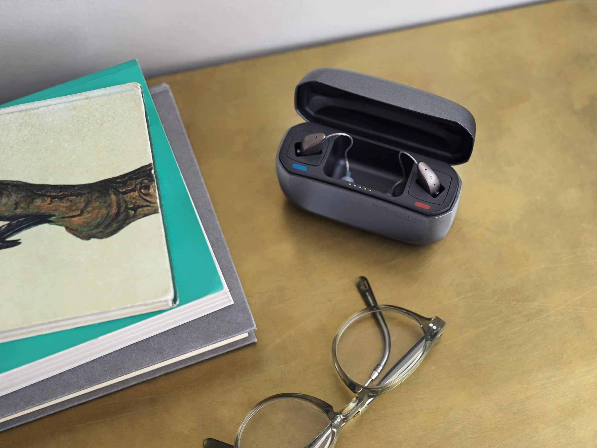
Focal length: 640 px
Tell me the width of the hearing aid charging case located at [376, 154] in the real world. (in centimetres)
9.6 centimeters
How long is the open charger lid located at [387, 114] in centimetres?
10.2 centimeters
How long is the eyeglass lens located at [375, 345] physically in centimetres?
4.5 centimeters
